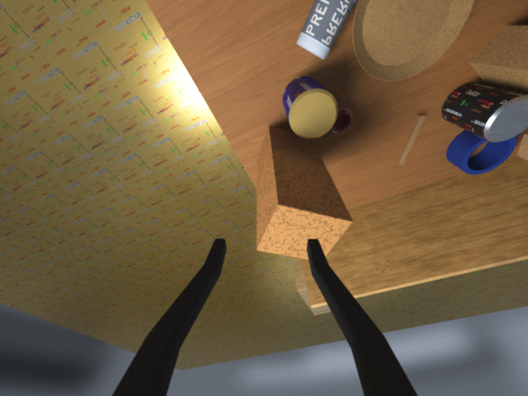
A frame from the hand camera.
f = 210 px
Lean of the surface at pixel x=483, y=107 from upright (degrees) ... 0
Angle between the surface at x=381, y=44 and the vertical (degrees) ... 90
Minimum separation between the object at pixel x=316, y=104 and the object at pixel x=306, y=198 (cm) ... 3.1
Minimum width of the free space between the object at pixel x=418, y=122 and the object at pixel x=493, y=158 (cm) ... 9.3
